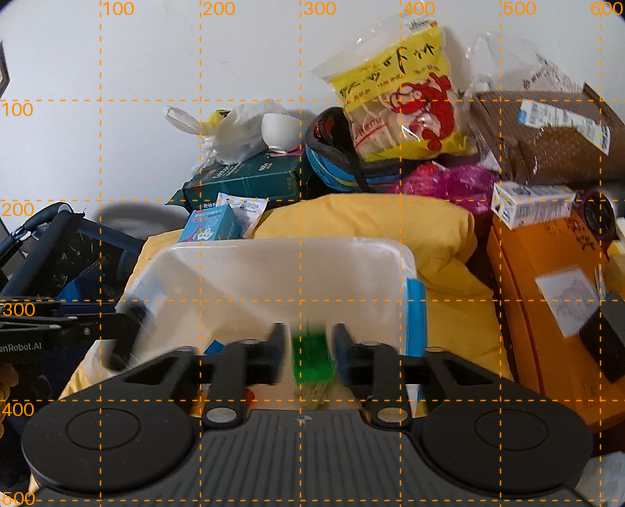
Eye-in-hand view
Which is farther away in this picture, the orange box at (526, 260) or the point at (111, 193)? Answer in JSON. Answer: {"result": "point at (111, 193)"}
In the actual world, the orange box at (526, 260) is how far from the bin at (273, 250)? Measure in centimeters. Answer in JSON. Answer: {"result_cm": 25.8}
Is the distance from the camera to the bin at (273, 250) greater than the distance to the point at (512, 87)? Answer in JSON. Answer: {"result": false}
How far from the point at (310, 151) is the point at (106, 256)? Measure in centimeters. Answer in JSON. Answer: {"result_cm": 77.3}
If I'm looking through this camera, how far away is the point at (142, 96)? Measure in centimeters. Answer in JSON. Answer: {"result_cm": 57.9}
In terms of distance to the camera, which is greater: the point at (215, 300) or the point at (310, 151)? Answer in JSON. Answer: {"result": "point at (310, 151)"}
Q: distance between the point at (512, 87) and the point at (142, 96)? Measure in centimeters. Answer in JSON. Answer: {"result_cm": 82.8}
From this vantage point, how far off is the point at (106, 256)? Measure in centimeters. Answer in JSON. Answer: {"result_cm": 80.0}
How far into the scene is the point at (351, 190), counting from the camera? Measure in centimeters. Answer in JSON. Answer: {"result_cm": 48.2}
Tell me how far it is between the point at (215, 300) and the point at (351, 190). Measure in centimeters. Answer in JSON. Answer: {"result_cm": 29.1}
